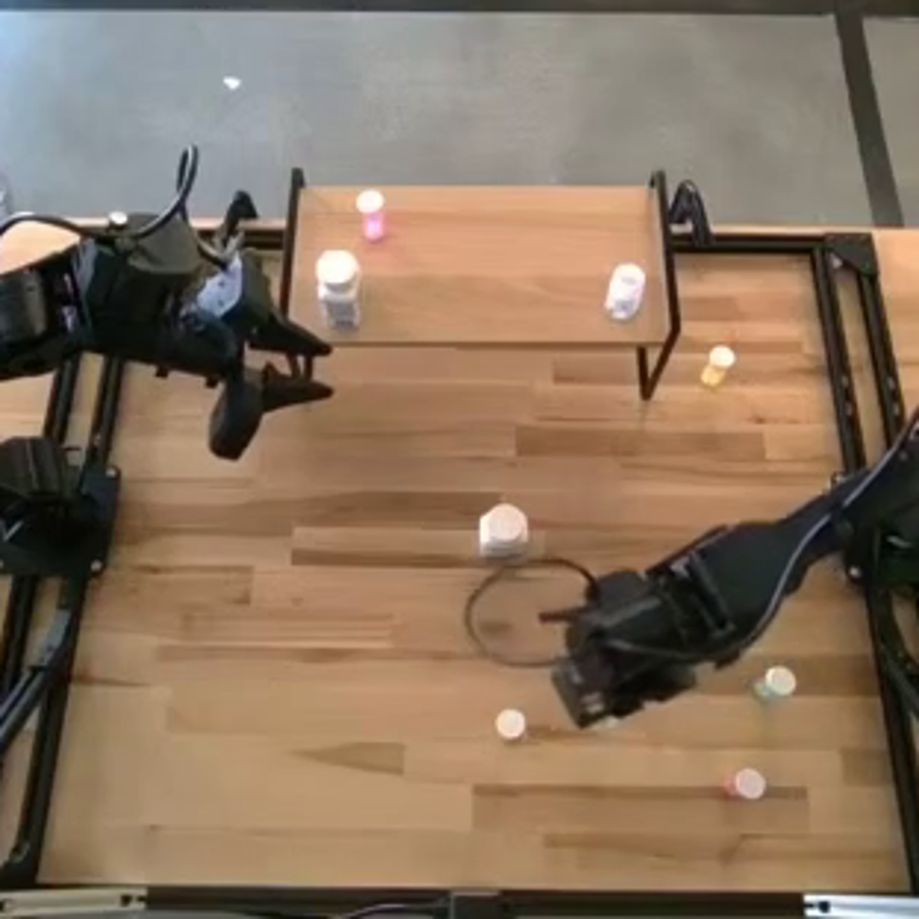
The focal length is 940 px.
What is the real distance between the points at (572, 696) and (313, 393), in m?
0.34
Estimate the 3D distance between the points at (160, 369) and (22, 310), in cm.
12.2
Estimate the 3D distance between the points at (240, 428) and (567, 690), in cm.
35.4
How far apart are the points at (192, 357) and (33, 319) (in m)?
0.12
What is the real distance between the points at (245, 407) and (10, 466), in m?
0.32
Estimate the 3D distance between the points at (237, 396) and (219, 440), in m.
0.04
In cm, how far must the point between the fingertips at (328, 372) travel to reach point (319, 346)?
2.5
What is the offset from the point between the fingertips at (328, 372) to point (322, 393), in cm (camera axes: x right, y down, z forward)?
-0.2, 1.8, -2.3
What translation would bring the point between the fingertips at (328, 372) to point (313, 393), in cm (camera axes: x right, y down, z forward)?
-0.9, 1.8, -2.8
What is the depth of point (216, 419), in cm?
76.0
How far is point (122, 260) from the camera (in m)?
0.68
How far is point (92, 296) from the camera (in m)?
0.70
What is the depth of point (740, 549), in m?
0.70
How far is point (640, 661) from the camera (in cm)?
72.1
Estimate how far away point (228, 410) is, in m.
0.73
